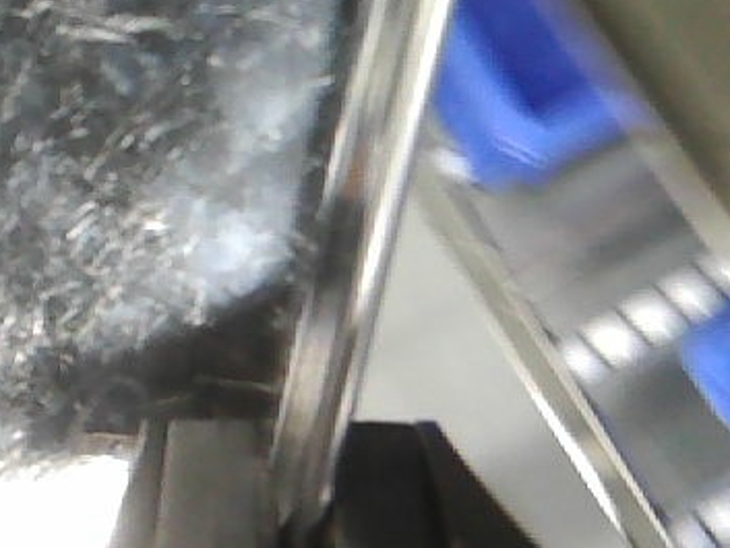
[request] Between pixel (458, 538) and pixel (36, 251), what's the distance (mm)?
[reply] 76 mm
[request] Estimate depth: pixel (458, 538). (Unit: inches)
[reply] Roughly 3.4 in from the viewpoint.
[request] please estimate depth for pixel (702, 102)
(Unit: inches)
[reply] 11.7 in, roughly.
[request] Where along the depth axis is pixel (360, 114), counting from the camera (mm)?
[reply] It's 136 mm away.
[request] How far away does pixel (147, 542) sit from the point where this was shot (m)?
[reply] About 0.089 m from the camera.
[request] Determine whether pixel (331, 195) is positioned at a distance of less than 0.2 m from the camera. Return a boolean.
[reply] true
